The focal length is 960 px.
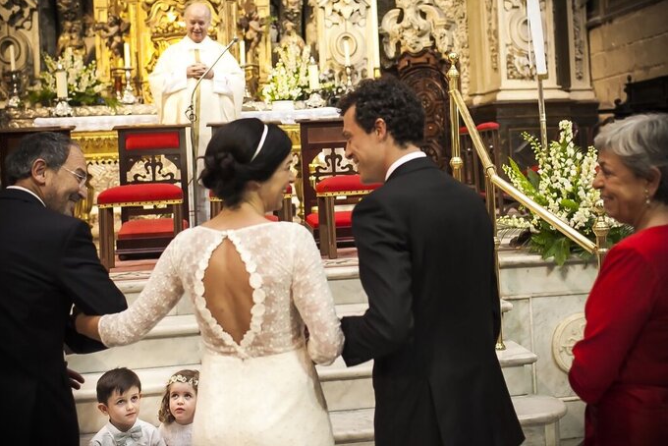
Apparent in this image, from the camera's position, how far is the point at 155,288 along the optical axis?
2815 mm

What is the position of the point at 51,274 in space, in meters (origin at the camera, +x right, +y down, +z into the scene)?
(-0.88, 0.16, 2.98)

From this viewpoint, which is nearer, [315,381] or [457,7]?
[315,381]

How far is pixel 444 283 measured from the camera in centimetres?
279

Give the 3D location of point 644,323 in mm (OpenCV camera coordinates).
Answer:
(836, 271, 2574)

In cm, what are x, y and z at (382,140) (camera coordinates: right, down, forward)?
(14, -24, 286)

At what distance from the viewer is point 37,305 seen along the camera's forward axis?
298cm

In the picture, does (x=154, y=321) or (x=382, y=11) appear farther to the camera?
(x=382, y=11)

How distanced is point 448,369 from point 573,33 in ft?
30.8

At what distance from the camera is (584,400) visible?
107 inches

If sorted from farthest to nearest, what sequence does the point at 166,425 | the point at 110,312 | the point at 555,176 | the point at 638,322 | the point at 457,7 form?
the point at 457,7 > the point at 555,176 > the point at 166,425 > the point at 110,312 > the point at 638,322

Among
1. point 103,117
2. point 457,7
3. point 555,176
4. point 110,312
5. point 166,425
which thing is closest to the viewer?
point 110,312

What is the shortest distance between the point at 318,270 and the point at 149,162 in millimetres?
5496

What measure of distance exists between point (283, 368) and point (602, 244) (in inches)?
105

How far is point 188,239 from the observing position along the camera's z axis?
2.75 metres

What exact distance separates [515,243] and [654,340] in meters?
3.66

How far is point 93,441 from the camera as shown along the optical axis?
398cm

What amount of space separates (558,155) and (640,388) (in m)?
3.35

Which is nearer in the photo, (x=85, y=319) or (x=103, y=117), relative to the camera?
(x=85, y=319)

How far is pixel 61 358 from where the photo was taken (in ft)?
10.0

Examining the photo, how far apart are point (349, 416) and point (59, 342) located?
2017mm

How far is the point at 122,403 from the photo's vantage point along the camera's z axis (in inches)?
160

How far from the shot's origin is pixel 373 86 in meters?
2.84
